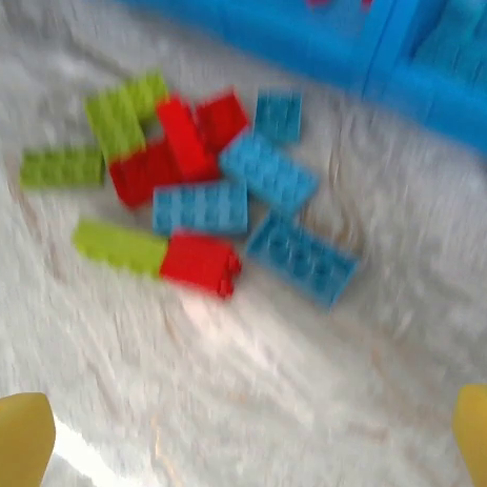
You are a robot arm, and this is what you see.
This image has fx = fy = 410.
Operator: Which is closest to the gripper fingers — the light blue brick at pixel <212, 209> or the red lego at pixel <203, 262>? Reply in plain English.
Robot: Nearer: the red lego
Operator: Need the left-right offset of the light blue lego at pixel <279, 181> wrt the fingertips. Reply in plain English.
Robot: Close to 20 mm right.
Operator: Determine the axial distance between the fingertips and the light blue lego at pixel <279, 181>. Reply in plain English.
Robot: 197 mm ahead.
